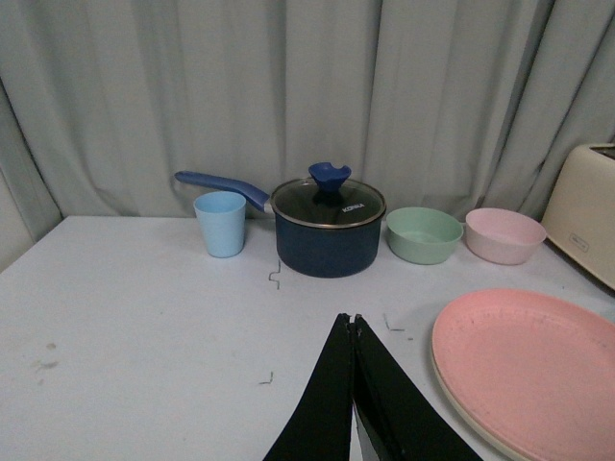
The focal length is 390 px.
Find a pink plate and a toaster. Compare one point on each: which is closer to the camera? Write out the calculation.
Pink plate: at (524, 359), depth: about 41.7 cm
Toaster: at (579, 213), depth: about 57.5 cm
Comparison: 41.7 < 57.5
Closer to the camera: pink plate
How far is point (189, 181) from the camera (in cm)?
61.6
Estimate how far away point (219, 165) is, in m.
0.615
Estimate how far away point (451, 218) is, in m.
0.628
